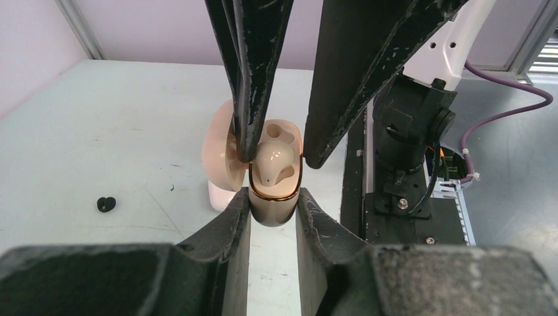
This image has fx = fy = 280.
Say the depth of the spot at [290, 114]. In cm, please. Leave out the unit. 53.5
How far into the scene is the spot at [338, 99], counting from the camera? In cm, please. Leave out the unit. 10.0
Depth of the spot at [492, 66] from the viewer? In cm, please. Leave out the unit. 59.6
The spot at [197, 18] and the spot at [483, 184]: distance? In cm, please. Leave out the unit. 65.8
please estimate depth for the spot at [197, 18]
In cm, please. Leave out the unit. 65.8
What's the length of the vector from the spot at [448, 149] to the spot at [321, 302]? In cm, please. Leave out the unit. 45.7
depth from camera for the spot at [483, 184]
In cm, please. Leave out the unit. 39.6
